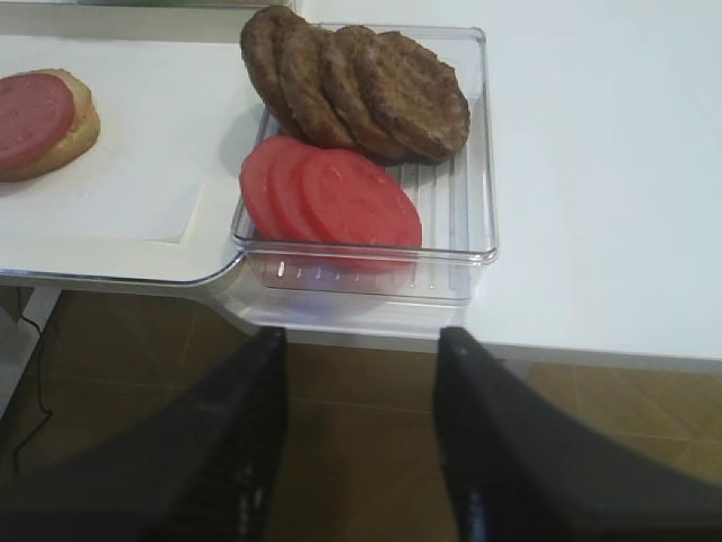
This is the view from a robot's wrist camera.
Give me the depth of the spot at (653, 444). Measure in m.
1.040m.
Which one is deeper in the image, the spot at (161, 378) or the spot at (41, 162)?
The spot at (161, 378).
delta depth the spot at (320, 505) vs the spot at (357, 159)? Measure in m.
0.677m.
